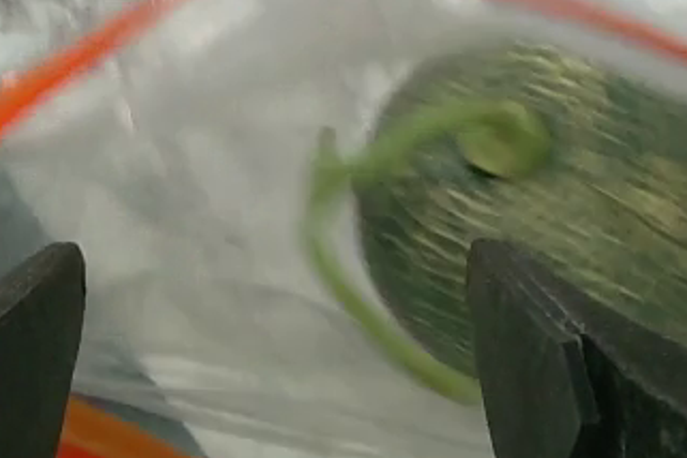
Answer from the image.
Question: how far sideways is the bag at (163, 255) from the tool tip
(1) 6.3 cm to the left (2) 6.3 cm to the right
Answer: (1)

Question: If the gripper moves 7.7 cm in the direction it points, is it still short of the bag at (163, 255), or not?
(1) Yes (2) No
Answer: (1)

